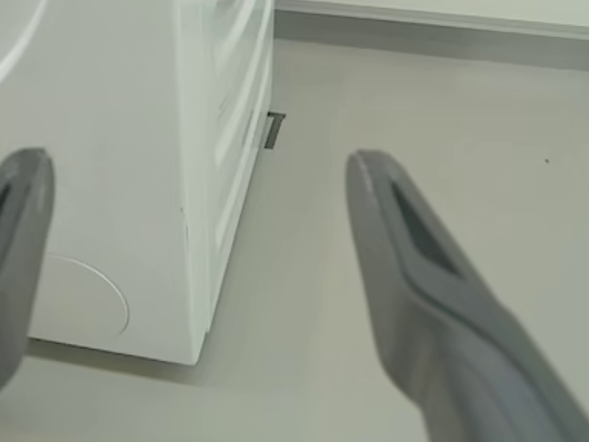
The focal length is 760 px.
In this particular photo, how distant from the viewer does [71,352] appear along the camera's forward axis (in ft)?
2.022

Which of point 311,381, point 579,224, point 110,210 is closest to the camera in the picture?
point 110,210

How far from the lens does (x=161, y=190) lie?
48.3cm

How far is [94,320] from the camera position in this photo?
573 millimetres

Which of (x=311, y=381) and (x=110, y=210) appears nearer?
(x=110, y=210)

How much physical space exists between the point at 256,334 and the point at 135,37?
1.027 feet

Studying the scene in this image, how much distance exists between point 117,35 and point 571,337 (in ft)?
1.497

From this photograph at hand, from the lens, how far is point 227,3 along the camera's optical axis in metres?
0.524

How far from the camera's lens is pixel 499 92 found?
0.965 m

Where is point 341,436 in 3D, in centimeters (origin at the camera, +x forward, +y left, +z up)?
(58.7, -3.1, -15.2)

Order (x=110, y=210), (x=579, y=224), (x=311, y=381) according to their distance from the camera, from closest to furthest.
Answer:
(x=110, y=210) < (x=311, y=381) < (x=579, y=224)

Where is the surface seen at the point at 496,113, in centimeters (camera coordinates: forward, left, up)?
(92.6, -23.2, 12.7)

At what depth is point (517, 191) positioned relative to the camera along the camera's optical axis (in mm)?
821

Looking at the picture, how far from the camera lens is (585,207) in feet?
2.650

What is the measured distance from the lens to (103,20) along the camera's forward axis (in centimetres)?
40.4

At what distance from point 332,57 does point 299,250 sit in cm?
37.0

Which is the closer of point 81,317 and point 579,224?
point 81,317

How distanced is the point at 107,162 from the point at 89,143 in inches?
0.71

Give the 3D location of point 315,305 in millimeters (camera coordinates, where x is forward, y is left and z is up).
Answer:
(680, -16, -70)

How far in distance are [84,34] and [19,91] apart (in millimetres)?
64

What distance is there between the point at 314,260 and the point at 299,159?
0.496ft

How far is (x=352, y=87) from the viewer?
94.7 centimetres
